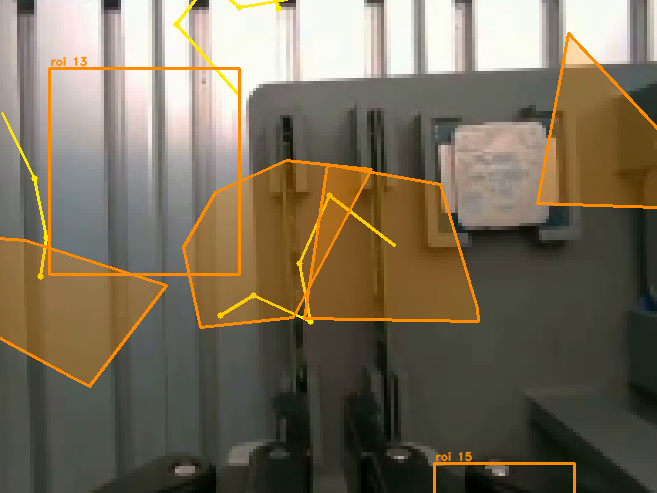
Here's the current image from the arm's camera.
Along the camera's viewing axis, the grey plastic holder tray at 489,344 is 9.9 in out.
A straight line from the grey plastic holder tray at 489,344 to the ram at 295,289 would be 3.5 in long.
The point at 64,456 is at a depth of 9.9 in.
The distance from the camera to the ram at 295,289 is 9.4 in.
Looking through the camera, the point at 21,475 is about 9.8 in away.
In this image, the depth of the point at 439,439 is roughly 10.0 in.
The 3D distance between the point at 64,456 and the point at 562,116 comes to 10.5 in.
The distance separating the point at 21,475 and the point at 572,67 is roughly 12.2 in.
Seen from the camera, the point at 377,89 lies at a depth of 9.6 in.
